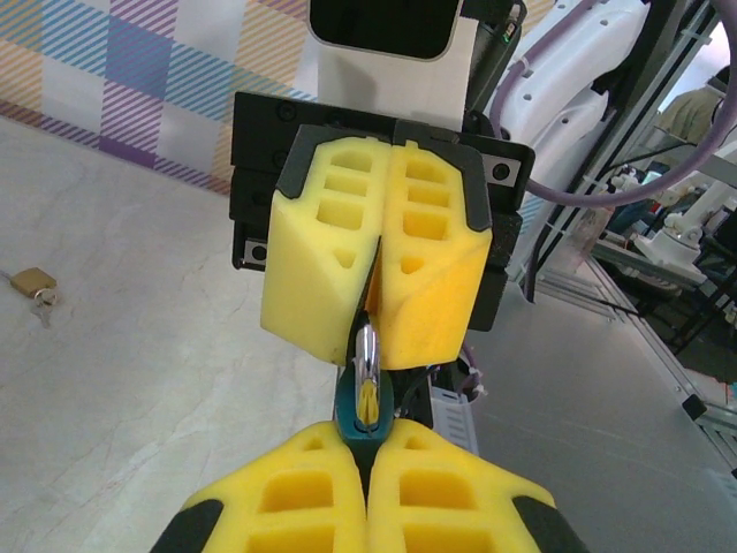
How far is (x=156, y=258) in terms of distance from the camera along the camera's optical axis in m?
0.493

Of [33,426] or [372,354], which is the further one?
[33,426]

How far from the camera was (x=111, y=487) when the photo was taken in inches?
11.43

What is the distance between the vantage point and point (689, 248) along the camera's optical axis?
45.64 inches

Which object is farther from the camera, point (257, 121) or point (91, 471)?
point (91, 471)

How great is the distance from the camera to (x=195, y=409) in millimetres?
360

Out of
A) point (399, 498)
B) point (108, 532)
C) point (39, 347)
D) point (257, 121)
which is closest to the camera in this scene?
point (399, 498)

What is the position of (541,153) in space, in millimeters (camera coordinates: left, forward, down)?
(-158, 397, -109)

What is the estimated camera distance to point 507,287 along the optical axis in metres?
0.773

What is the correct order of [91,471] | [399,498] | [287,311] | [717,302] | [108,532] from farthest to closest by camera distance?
1. [717,302]
2. [91,471]
3. [108,532]
4. [287,311]
5. [399,498]

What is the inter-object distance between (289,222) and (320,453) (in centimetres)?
4.5

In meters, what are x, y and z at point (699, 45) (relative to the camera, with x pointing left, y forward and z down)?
(-0.456, 0.606, -0.314)

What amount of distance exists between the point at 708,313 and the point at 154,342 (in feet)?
11.012

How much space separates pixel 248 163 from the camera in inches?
5.77

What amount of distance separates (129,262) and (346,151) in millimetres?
429

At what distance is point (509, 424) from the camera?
48.6cm

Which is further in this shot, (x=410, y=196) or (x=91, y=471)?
(x=91, y=471)

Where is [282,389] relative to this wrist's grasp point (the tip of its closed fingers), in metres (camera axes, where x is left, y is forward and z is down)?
(0.073, 0.317, 0.066)

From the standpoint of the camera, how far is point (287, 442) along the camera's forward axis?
0.080 m

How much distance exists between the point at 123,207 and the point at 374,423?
0.563m

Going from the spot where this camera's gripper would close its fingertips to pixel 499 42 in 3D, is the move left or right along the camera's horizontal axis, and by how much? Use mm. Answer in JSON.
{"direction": "right", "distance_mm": 60}

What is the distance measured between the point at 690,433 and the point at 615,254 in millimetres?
647

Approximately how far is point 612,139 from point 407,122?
2.081ft

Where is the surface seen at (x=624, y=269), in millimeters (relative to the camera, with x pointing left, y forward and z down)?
(-694, 1186, -24)

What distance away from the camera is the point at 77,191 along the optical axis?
0.538 meters

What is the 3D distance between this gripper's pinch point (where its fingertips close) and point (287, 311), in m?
0.033

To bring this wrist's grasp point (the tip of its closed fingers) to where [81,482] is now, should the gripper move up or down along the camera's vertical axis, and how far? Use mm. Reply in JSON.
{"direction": "down", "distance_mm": 96}
